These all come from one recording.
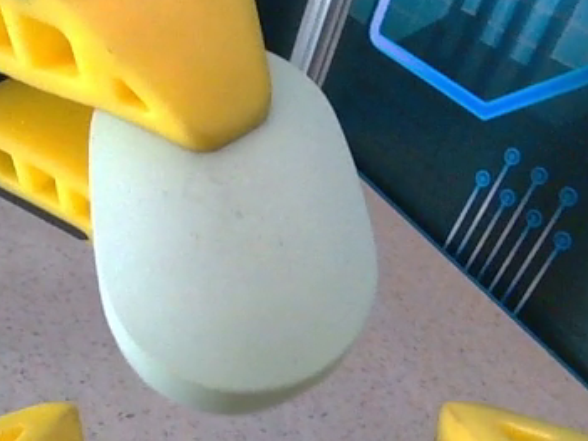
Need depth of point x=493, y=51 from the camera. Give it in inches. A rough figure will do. In this image, the depth of point x=493, y=51 is roughly 28 inches.
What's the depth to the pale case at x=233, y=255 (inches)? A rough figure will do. The pale case at x=233, y=255 sits 4 inches from the camera.
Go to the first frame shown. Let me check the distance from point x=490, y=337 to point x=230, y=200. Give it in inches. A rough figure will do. The distance from point x=490, y=337 to point x=230, y=200 is 23 inches.
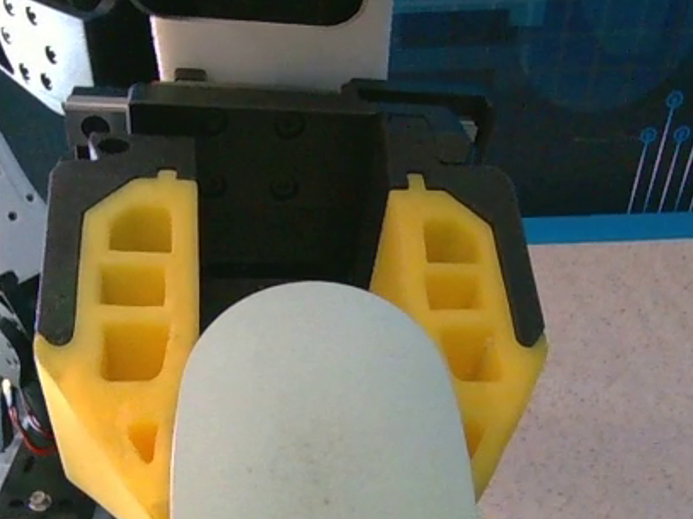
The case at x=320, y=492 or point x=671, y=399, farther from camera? Checking the case at x=320, y=492 against point x=671, y=399, the farther from the camera turns out to be point x=671, y=399.
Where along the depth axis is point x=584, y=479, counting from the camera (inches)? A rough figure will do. In this image, the depth of point x=584, y=479 is roughly 19 inches.
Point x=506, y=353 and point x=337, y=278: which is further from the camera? As for point x=506, y=353 and point x=337, y=278, the farther away is point x=337, y=278.
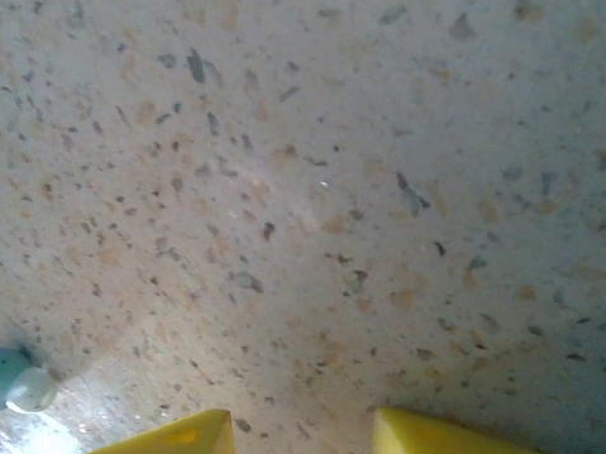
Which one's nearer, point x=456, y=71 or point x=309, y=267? Out of point x=456, y=71 and point x=309, y=267, closest to the camera is point x=456, y=71.
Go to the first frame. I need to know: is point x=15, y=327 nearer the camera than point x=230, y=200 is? No
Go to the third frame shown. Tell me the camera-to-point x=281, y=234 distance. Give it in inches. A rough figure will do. The z-distance from the camera to point x=281, y=234 is 3 inches.
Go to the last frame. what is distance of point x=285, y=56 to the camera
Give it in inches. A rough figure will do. Point x=285, y=56 has a depth from the camera of 3 inches.
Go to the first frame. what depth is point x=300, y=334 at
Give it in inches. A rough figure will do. The range from the camera to point x=300, y=334 is 4 inches.
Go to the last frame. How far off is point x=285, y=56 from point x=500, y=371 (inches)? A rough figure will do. Point x=500, y=371 and point x=285, y=56 sit about 2 inches from each other.
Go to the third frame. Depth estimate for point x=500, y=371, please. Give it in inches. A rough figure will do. Along the camera's viewing axis, point x=500, y=371 is 3 inches out.
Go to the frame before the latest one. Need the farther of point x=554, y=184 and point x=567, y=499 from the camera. Of the pair point x=554, y=184 and point x=567, y=499, the one farther out is point x=554, y=184.
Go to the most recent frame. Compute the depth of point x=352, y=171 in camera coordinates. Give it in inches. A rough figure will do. The estimated depth of point x=352, y=171 from the camera is 3 inches.
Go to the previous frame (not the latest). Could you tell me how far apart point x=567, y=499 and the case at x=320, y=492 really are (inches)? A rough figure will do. Straight-line distance, point x=567, y=499 to the case at x=320, y=492: 17 inches.
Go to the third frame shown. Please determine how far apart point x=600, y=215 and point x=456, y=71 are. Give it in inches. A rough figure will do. Measured in 3D, the distance from point x=600, y=215 to point x=456, y=71 is 1 inch.
